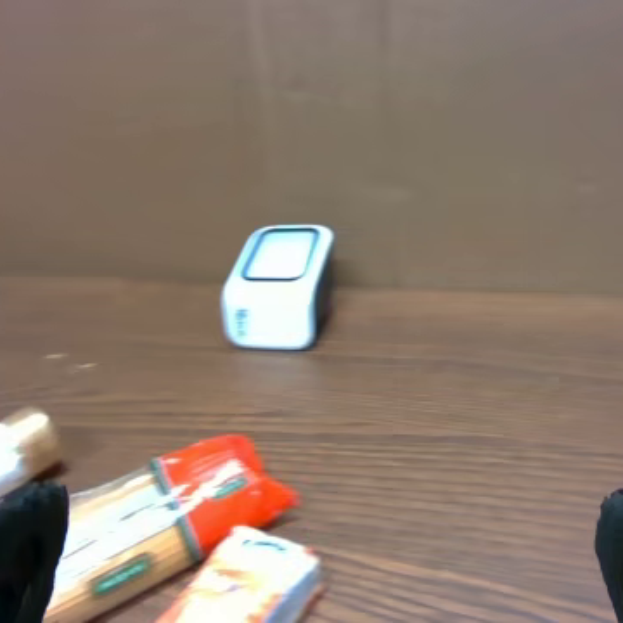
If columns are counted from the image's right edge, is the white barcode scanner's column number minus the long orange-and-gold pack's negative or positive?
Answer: negative
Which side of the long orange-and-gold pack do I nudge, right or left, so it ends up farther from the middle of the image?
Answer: right
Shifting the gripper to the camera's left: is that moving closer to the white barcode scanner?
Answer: yes
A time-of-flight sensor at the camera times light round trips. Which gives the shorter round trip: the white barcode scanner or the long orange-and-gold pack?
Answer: the long orange-and-gold pack
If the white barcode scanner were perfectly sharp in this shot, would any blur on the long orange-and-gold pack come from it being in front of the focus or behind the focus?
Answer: in front of the focus
